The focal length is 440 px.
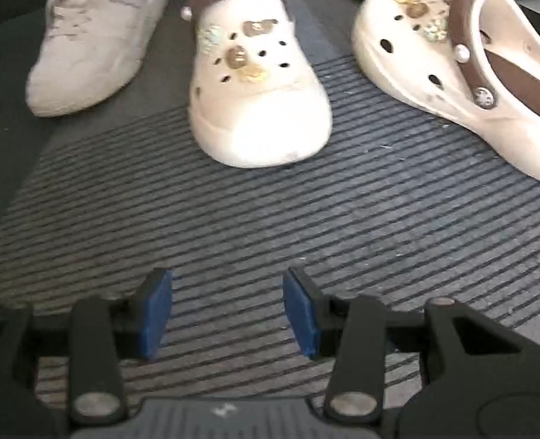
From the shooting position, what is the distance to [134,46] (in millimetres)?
412

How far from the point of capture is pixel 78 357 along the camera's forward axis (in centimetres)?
6.9

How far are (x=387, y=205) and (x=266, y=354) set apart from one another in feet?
0.429

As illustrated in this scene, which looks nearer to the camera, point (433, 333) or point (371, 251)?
point (433, 333)

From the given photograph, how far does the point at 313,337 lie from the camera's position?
0.095m

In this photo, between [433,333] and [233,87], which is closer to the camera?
[433,333]

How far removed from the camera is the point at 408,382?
0.213 meters

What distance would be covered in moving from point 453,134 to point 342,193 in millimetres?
106

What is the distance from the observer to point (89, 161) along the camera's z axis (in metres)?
0.376

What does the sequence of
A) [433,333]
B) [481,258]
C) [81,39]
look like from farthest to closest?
[81,39], [481,258], [433,333]

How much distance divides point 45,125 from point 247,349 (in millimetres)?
330

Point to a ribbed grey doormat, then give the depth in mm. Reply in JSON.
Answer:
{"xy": [368, 207], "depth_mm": 304}

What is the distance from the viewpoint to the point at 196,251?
306 mm

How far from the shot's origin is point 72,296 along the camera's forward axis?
0.298 m

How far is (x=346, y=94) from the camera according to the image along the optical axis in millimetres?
372

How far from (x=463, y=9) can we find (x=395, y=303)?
213mm

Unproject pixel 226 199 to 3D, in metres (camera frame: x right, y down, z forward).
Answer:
(-0.032, -0.015, 0.327)

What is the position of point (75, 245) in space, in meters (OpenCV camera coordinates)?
(-0.153, 0.022, 0.325)
